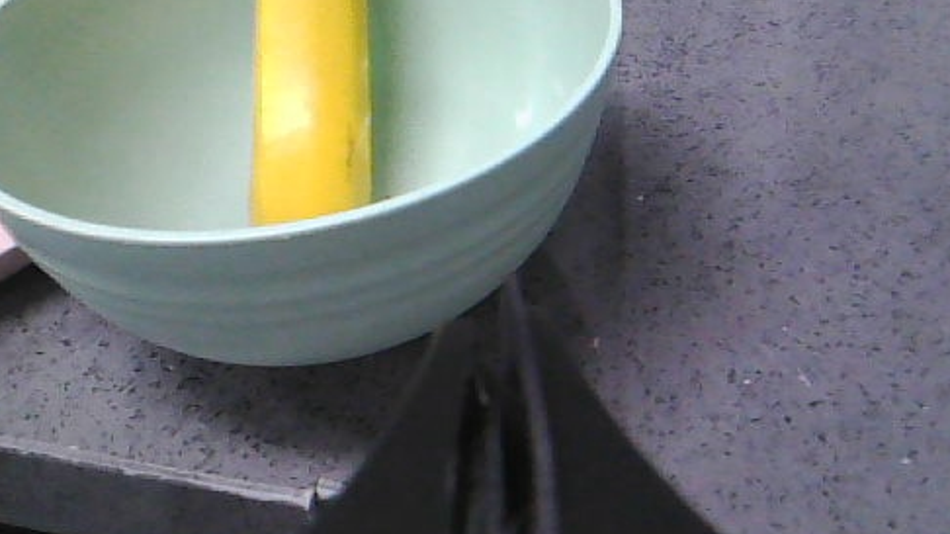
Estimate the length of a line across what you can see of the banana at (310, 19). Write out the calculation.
True size ≈ 3.7 cm
Edges: (257, 19), (366, 19)
Size in the image = 366 - 257 = 109 px
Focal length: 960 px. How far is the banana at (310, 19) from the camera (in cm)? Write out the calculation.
Distance = focal length × true size / size in the image = 960 × 3.7 / 109 = 32.6 cm
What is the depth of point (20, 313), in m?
0.335
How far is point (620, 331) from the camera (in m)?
0.311
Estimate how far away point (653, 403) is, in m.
0.288
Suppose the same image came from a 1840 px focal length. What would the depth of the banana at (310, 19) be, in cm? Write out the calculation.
Distance = focal length × true size / size in the image = 1840 × 3.7 / 109 = 62.5 cm
